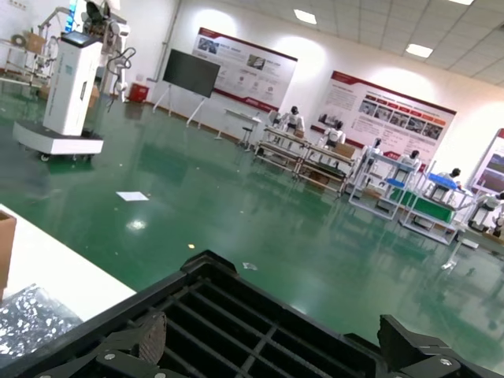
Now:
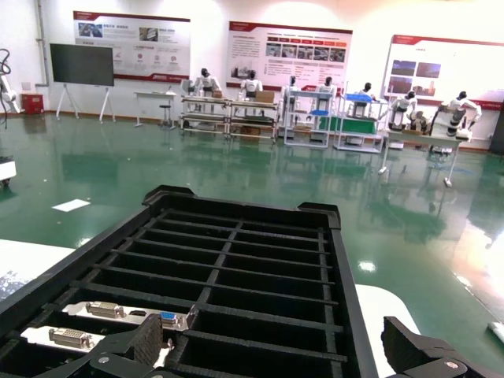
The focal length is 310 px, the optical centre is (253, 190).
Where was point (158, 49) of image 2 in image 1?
[260, 77]
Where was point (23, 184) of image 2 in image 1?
[102, 162]
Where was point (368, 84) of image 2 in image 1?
[456, 170]
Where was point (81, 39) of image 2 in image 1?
[197, 51]
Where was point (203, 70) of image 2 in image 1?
[294, 108]
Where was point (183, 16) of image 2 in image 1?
[292, 55]
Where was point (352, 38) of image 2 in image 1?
[453, 120]
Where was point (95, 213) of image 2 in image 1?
[149, 210]
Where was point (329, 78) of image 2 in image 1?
[416, 151]
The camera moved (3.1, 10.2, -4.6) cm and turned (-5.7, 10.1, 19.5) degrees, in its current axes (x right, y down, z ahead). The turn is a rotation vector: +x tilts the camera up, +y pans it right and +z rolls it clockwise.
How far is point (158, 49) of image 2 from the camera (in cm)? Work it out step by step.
Same point in image 1: (260, 77)
Lens distortion: small
Corrected for the turn = (260, 77) rotated by (5.7, -10.1, -19.5) degrees = (159, 52)
Parallax in y = 52 − 49 = 3 px, too small to triangulate
Depth by eye ≈ 613.0 cm
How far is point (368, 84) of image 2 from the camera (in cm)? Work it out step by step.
Same point in image 1: (456, 170)
Lens distortion: small
Corrected for the turn = (456, 170) rotated by (5.7, -10.1, -19.5) degrees = (368, 89)
Parallax in y = 89 − 84 = 5 px, too small to triangulate
Depth by eye ≈ 586.9 cm
